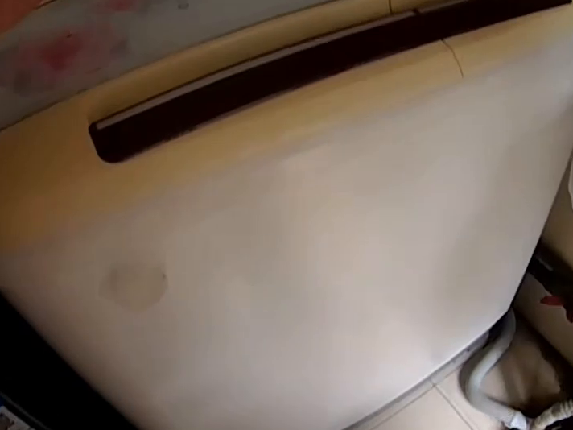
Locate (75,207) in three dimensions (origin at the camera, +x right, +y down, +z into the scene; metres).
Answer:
(-0.149, -0.006, 0.328)

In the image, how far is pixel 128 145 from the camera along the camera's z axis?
336 mm

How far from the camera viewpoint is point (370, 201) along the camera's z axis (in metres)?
0.442

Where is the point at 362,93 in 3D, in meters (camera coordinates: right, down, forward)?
(0.060, -0.096, 0.380)

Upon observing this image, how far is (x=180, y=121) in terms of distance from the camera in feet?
1.137

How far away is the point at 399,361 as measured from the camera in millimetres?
743

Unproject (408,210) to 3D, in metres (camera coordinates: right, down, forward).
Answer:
(0.120, -0.005, 0.480)

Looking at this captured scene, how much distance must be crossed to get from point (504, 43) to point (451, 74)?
76 millimetres

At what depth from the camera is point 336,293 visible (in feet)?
1.702

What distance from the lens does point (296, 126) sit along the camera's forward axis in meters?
0.373

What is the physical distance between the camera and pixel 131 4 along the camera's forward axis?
17.30 inches

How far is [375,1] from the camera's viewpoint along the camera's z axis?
0.419 metres

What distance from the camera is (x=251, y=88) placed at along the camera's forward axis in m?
0.364
